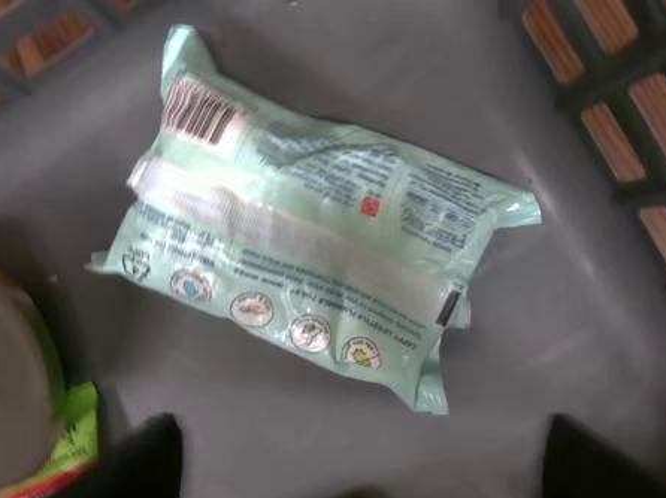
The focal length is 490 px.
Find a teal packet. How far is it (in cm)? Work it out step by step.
Pixel: (305, 225)
Edge pixels: (254, 332), (355, 126)
Size in the image = √((355 - 254)² + (332 - 126)²) = 229 px
Actual size ≈ 7.3 cm
Depth = focal length × actual size / size in the image = 490 × 7.3 / 229 = 15.6 cm
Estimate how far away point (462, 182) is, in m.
0.14
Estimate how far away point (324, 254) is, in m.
0.14
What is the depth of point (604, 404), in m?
0.17
